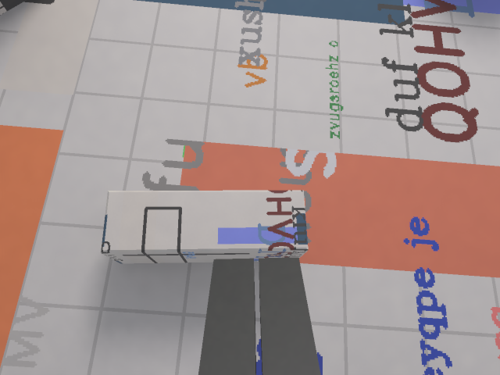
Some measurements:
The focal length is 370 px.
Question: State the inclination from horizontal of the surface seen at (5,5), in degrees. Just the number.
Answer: 90

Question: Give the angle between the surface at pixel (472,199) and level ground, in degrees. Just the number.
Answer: 0

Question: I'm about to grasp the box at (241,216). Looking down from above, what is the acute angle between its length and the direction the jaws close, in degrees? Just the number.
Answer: 0

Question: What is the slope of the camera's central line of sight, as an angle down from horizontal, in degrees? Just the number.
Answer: 70

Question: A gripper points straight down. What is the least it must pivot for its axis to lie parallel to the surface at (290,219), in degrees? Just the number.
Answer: 90

